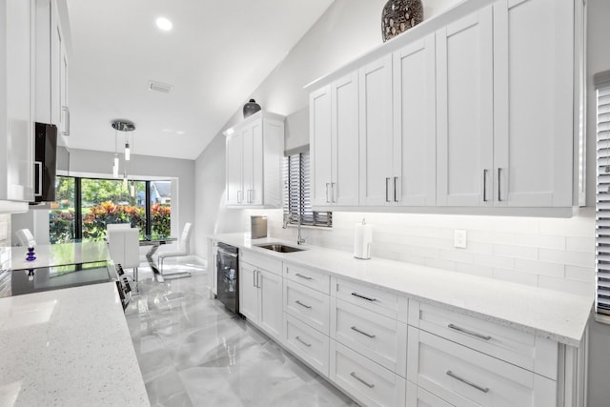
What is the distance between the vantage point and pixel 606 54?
4.84ft

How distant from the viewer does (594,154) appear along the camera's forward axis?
4.94 ft

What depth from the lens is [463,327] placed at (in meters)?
1.39

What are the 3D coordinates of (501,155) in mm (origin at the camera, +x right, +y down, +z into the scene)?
(1021, -247, 1510)

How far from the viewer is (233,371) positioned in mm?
2375

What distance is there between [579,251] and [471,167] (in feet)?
2.26

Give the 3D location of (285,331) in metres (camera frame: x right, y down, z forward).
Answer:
(-0.17, 1.14, 2.60)

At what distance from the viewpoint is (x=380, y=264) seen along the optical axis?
89.8 inches

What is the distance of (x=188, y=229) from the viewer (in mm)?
5562

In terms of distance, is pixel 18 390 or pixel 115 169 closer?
pixel 18 390

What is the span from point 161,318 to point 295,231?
1.88 metres

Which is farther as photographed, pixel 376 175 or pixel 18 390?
pixel 376 175

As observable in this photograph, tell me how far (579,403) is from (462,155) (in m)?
1.31

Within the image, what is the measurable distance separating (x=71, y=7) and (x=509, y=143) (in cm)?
410

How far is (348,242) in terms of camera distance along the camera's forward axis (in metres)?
2.87

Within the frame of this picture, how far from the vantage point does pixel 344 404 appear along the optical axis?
199 cm

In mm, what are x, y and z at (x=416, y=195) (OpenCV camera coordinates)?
(728, -50, 1907)

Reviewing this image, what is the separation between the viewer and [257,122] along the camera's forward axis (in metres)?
3.71

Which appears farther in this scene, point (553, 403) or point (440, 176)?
point (440, 176)

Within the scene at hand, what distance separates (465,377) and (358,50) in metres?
2.78

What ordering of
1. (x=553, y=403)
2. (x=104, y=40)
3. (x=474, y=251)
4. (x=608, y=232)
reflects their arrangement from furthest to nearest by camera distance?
1. (x=104, y=40)
2. (x=474, y=251)
3. (x=608, y=232)
4. (x=553, y=403)

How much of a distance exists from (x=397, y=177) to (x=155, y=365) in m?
2.50

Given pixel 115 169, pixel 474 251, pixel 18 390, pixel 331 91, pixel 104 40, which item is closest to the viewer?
pixel 18 390
